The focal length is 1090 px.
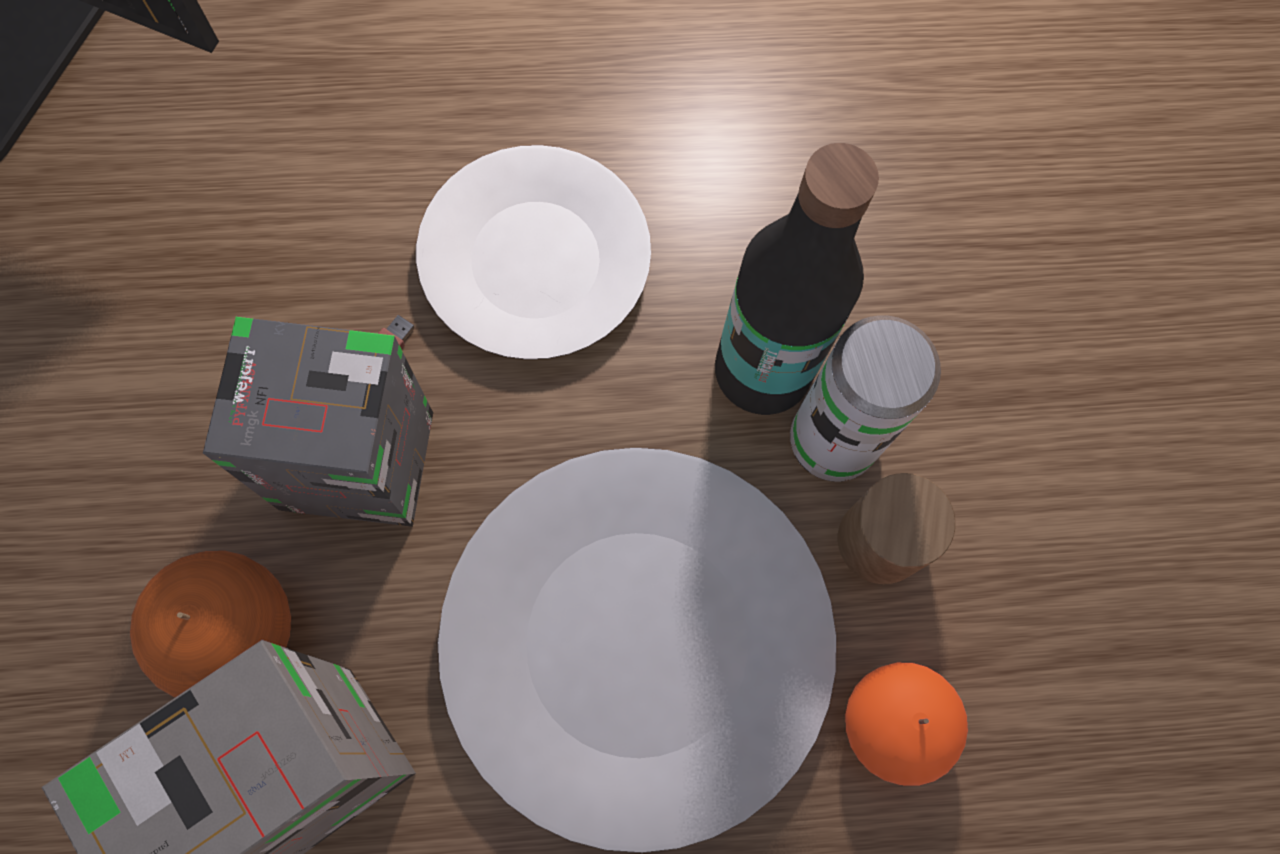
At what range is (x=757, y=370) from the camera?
59.1 cm

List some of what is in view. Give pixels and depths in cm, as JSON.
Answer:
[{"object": "plate", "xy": [533, 252], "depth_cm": 67.9}]

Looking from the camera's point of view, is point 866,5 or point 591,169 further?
point 866,5

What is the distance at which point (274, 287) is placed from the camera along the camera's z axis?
0.671 meters

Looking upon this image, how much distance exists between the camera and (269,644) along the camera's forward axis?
45.8 centimetres

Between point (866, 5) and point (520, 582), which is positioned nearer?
point (520, 582)

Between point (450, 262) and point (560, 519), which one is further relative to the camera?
point (450, 262)

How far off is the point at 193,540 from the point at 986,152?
0.546 m

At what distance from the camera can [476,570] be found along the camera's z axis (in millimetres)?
608

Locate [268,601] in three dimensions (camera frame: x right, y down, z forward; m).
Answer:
(-0.191, 0.090, 0.564)

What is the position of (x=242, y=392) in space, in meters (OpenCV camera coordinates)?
(-0.189, -0.016, 0.520)

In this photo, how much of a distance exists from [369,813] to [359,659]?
3.22 inches

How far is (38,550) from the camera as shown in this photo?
621 mm

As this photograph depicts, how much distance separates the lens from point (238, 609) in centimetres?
54.9

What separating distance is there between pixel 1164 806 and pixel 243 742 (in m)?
0.481

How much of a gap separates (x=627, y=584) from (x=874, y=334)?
0.664 ft

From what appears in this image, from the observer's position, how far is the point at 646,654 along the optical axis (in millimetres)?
611

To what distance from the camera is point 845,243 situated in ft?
1.560
